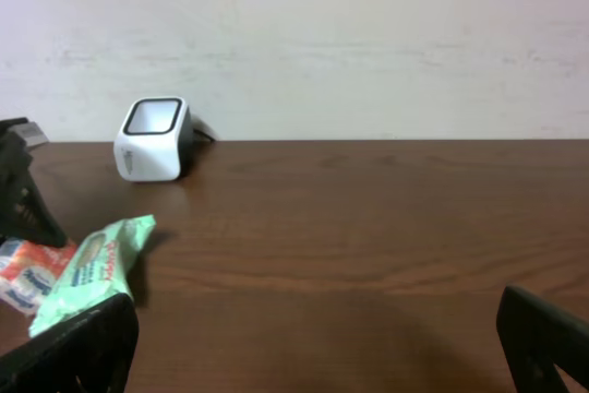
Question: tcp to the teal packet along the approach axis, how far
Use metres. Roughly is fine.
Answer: ~0.16 m

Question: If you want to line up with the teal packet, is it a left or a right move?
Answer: left

